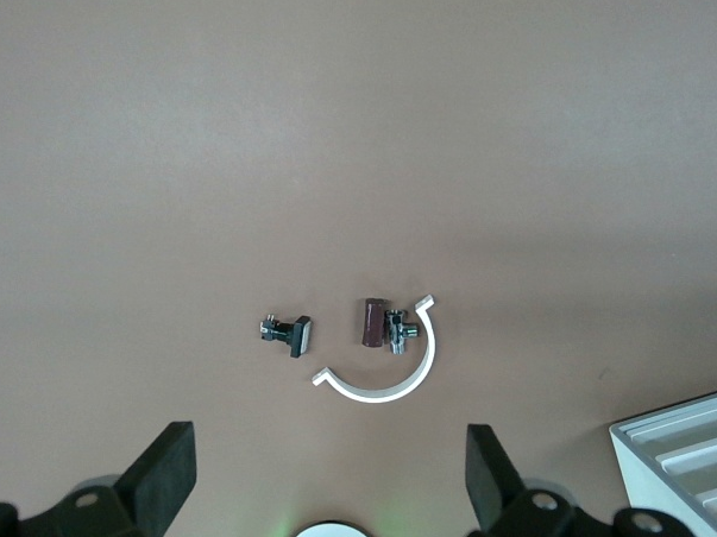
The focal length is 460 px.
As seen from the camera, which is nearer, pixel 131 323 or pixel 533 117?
pixel 533 117

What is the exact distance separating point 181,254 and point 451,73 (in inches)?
16.47

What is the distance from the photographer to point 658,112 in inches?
22.45

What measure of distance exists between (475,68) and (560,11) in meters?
0.118

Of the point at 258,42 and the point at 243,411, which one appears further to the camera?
the point at 243,411

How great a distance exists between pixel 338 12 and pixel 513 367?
0.514 meters

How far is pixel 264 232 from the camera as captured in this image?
24.00 inches

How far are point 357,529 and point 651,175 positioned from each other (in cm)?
65.1

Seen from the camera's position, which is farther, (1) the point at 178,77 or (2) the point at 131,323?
(2) the point at 131,323

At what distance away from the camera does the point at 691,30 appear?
55.1cm

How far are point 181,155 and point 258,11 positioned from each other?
19.9 cm

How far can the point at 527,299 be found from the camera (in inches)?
24.44

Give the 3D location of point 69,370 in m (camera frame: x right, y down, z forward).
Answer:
(-0.414, 0.146, 0.654)

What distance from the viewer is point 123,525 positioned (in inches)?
3.62

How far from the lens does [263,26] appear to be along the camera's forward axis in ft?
1.835

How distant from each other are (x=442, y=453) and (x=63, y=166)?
25.68 inches

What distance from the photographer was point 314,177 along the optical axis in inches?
23.39

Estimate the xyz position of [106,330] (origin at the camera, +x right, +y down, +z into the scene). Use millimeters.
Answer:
(-354, 88, 641)

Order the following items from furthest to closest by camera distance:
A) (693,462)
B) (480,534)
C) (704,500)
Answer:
(693,462), (704,500), (480,534)

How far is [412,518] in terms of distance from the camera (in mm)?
692

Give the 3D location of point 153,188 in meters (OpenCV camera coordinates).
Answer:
(-0.267, -0.105, 0.601)

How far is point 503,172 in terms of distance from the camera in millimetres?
588

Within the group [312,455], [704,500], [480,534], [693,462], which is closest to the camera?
[480,534]
